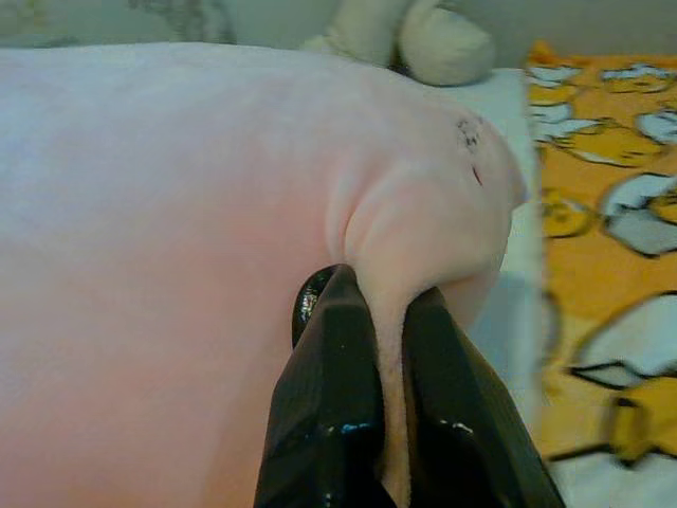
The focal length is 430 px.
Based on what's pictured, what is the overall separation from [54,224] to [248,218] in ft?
0.175

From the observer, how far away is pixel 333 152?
12.4 centimetres

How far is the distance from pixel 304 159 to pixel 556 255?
1.288ft

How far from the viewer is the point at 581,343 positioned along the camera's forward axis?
13.57 inches

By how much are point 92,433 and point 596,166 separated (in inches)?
26.65

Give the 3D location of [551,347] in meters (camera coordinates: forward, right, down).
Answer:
(0.346, 0.173, 0.076)

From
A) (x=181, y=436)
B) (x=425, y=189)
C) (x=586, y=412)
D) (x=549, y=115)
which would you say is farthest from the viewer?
(x=549, y=115)

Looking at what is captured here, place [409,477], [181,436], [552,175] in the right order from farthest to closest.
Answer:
[552,175], [181,436], [409,477]

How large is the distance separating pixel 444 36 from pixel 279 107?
3.020ft

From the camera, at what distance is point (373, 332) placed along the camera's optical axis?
69 mm

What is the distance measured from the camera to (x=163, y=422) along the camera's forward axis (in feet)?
0.286

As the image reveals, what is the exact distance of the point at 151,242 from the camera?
0.111 metres

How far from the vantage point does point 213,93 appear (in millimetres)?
143

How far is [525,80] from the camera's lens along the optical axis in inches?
37.75

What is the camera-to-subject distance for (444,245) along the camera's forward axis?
0.303 ft

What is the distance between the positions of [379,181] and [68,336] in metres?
0.082

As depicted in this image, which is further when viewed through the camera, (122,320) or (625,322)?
(625,322)

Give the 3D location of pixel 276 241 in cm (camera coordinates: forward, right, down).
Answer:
(11.4, -1.6, -0.3)

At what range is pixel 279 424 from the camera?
63 mm

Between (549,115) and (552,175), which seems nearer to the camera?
(552,175)

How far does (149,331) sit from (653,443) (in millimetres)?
315

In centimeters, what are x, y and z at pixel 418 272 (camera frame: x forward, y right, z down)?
(8.1, 1.5, 0.4)

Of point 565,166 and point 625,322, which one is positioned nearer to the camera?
point 625,322
